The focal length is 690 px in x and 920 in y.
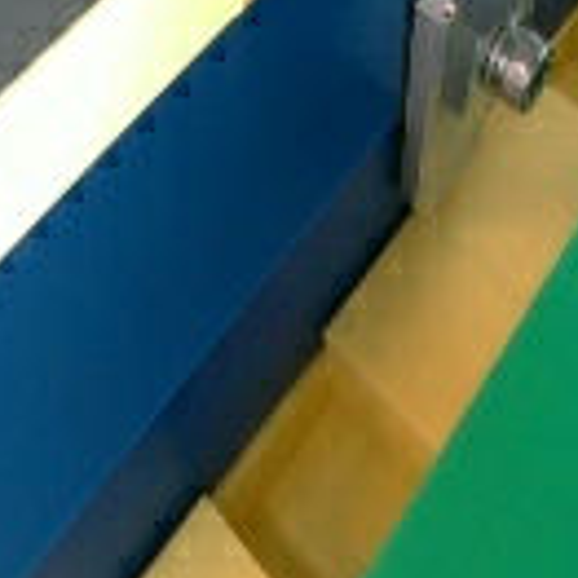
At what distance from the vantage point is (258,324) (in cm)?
13.0

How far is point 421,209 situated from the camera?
0.145 metres

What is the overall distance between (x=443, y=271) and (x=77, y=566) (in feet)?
0.264

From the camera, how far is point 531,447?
3.86 inches

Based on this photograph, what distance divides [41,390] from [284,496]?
0.187ft

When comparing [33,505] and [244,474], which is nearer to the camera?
[33,505]

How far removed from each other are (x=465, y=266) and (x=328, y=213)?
32mm

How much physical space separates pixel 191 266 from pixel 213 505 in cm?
3.9

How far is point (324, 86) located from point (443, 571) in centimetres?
7.8

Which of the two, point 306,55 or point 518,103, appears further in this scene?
point 306,55

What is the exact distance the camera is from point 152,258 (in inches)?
5.07

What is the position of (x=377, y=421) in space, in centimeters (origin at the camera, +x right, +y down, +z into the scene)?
(1.8, 2.0, 14.3)

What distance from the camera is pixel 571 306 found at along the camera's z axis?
0.346 feet

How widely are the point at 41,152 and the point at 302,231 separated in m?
0.076

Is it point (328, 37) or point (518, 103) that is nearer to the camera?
point (518, 103)

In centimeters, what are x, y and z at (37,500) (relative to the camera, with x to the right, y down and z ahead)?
(-4.0, 2.5, 11.3)

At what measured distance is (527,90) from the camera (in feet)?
0.396

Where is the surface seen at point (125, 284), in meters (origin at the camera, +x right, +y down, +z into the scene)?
(-0.030, -0.001, 0.127)

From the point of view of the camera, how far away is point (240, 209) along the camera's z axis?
0.131 meters

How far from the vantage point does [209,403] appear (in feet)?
0.422

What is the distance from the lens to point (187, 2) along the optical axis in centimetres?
18.2
